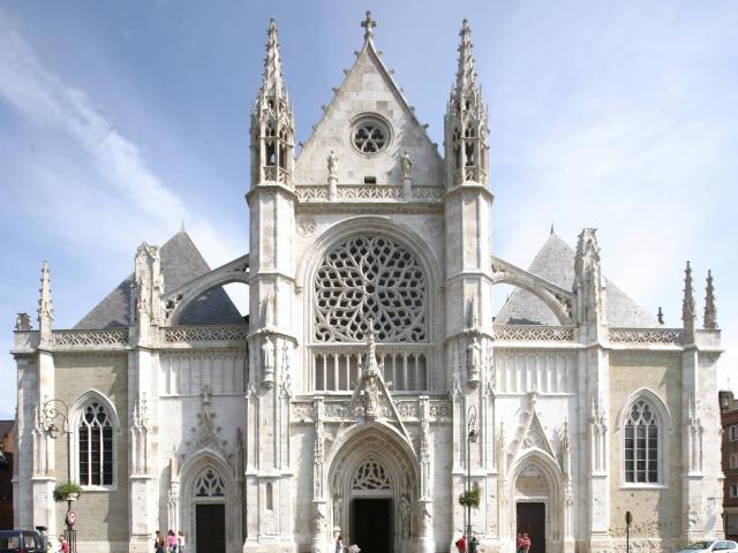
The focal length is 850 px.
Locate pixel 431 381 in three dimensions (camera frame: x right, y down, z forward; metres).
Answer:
(2.38, 4.00, 32.22)

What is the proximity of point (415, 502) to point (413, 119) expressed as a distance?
49.1 feet

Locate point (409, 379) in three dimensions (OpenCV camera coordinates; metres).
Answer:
(1.57, 3.95, 32.56)

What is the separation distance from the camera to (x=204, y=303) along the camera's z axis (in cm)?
3494

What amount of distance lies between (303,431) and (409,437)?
3.84m

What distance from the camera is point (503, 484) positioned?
3105cm

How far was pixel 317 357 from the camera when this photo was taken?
106 feet

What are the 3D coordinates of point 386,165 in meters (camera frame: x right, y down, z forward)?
(0.71, -4.43, 33.81)

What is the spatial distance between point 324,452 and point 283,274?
6.64 metres

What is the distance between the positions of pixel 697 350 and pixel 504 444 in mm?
8434

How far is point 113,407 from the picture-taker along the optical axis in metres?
31.9

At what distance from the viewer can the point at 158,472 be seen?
31531 millimetres

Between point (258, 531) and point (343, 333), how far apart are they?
7.86 meters

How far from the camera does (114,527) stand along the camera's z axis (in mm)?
31328

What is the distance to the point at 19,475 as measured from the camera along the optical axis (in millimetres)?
31656

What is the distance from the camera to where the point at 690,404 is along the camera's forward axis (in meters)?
32.4

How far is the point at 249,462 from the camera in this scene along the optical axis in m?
30.2

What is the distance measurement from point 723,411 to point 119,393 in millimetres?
38564
